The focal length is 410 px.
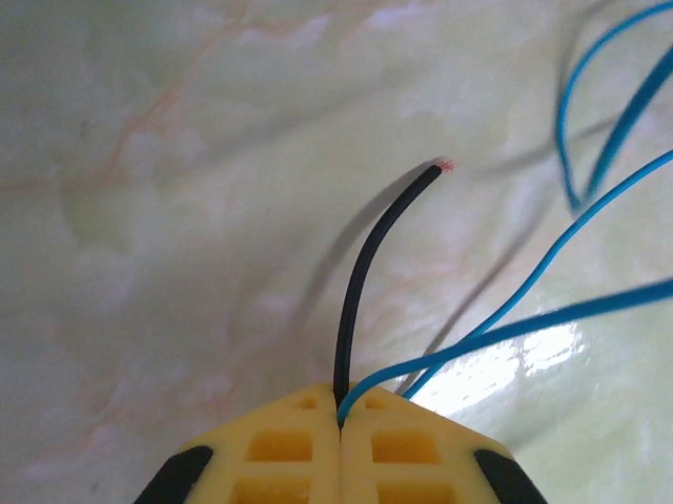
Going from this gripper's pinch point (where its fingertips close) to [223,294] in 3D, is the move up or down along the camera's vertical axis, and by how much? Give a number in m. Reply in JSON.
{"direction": "up", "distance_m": 0.020}

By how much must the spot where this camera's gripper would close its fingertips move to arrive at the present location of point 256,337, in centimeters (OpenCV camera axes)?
(-2.0, -1.0, 0.1)

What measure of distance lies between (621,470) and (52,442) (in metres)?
0.141

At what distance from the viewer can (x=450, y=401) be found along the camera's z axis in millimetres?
102

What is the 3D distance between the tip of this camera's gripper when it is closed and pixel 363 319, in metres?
0.015

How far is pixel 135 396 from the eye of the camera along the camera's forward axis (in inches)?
3.68

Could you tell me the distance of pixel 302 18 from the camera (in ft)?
0.313

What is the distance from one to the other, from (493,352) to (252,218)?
0.068m

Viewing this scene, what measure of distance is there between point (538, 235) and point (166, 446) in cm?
10.3

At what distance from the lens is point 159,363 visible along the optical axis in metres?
0.094

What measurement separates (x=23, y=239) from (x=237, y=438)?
0.066 m

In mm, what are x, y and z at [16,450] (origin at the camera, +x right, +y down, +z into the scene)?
(-71, 44, 91)

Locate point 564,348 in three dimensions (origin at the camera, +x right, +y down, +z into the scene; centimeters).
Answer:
(5.9, 2.5, 10.6)

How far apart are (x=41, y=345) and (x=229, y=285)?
4.3 centimetres

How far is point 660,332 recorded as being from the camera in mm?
109

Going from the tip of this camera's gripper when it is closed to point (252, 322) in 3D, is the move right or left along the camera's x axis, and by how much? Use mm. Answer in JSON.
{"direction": "left", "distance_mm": 21}

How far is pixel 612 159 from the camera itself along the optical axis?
106 mm

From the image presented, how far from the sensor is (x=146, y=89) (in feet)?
0.302

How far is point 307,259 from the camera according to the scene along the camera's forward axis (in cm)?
9.7

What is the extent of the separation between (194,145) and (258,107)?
17 millimetres

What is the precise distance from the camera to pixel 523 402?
0.105 meters

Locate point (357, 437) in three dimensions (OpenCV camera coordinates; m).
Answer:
(0.003, 0.030, 0.067)
